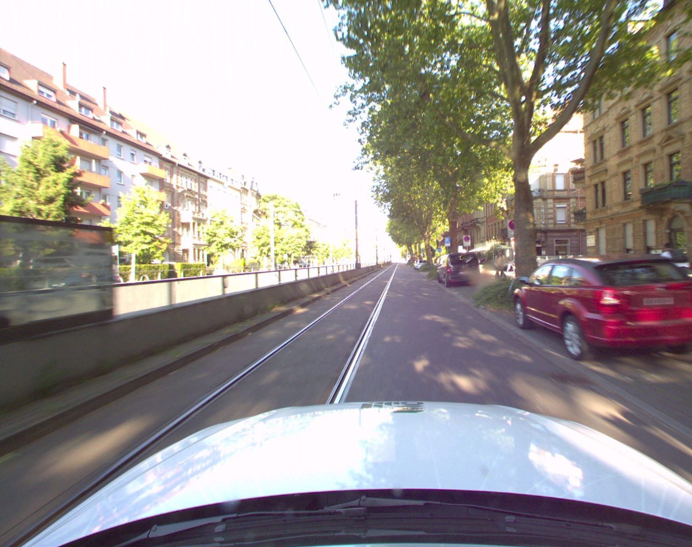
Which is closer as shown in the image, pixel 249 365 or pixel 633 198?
pixel 249 365

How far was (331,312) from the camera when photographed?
1307 cm

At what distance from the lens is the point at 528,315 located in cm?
773

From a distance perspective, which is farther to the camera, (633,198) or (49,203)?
(49,203)

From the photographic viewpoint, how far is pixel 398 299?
53.2ft

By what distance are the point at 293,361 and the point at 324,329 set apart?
324 centimetres

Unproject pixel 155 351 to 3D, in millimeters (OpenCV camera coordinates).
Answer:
(-2817, 1161, 6209)

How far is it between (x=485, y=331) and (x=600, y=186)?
27.0 meters

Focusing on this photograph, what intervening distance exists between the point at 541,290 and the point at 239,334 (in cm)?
648

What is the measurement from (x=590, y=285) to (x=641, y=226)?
77.8ft

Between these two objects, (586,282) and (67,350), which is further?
(586,282)

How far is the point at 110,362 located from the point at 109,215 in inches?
1746

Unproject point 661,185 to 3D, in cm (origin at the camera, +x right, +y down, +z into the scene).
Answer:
(1745, -479, 1910)

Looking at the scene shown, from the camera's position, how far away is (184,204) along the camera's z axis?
5693 cm

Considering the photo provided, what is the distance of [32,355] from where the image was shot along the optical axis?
13.9 ft

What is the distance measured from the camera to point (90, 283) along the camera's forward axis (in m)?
4.95

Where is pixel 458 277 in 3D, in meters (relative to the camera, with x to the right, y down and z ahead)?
(6.24, 0.21, 20.33)

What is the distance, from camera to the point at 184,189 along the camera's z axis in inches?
2267

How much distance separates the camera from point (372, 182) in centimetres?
4318

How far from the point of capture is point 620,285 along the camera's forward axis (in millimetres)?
5281

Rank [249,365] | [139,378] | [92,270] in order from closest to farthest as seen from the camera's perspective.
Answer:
[92,270] < [139,378] < [249,365]

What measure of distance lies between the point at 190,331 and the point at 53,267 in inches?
113

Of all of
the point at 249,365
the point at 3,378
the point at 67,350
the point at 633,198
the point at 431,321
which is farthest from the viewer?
the point at 633,198
